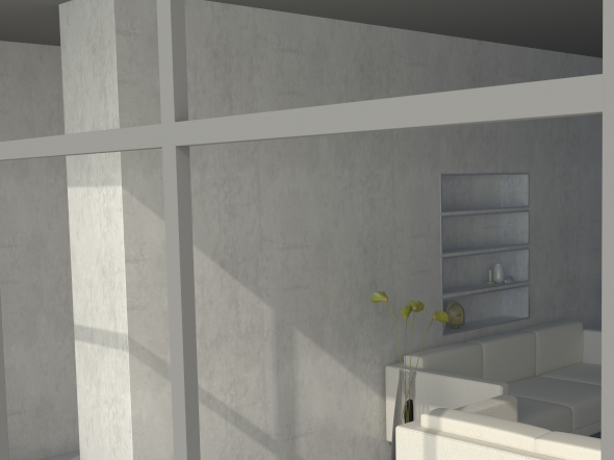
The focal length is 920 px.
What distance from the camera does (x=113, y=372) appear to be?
421 cm

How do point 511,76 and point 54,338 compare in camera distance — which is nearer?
point 54,338

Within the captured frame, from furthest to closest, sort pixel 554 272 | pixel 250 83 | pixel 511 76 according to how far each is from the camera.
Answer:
pixel 554 272, pixel 511 76, pixel 250 83

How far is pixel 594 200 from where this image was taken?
6.79m

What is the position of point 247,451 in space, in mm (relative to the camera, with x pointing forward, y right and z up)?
(4589, -300, -1108)

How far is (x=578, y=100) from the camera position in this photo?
1.24 m

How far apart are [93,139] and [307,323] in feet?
9.23

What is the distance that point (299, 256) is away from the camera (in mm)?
4803

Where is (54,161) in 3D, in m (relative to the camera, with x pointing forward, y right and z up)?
(5.64, -1.53, 0.41)

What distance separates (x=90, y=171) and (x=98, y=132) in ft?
7.12

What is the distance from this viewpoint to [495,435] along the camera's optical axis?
142 inches

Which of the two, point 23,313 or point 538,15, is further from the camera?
point 23,313

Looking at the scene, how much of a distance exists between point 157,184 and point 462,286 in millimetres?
2541

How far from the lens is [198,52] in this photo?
4.35m

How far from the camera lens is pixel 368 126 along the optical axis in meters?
1.53

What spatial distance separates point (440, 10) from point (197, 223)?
1.67 meters

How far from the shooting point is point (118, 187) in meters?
4.10

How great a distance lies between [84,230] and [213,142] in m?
2.65

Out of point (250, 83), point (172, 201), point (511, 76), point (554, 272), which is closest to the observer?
point (172, 201)

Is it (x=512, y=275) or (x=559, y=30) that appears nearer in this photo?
(x=559, y=30)

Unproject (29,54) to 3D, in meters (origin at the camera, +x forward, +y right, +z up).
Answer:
(5.52, -1.64, 1.04)

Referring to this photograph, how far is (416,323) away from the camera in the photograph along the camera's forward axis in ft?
17.9

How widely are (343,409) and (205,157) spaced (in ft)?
5.38
